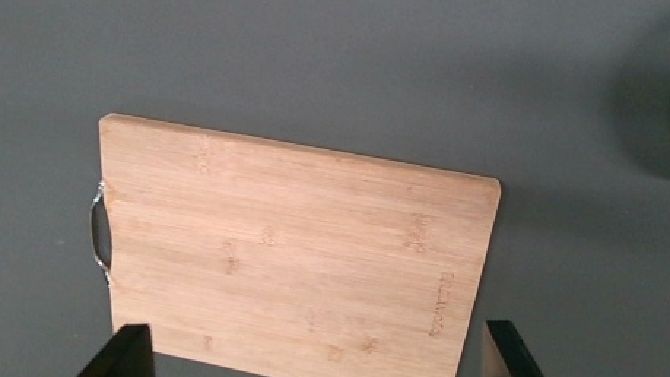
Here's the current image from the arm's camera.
[request] Tell me the distance from the viewpoint to the cutting board. [inches]
[reply] 19.1 inches
[request] Can I get the width of the cutting board, in inches?
[reply] 12.7 inches
